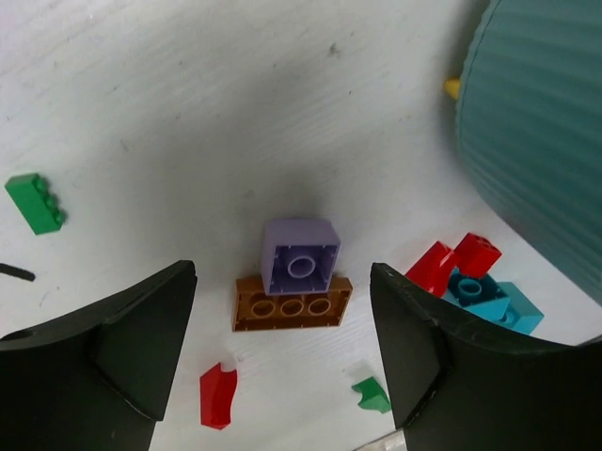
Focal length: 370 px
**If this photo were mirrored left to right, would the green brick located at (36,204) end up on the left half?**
No

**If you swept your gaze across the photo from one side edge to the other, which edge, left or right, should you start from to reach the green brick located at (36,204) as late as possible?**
Right

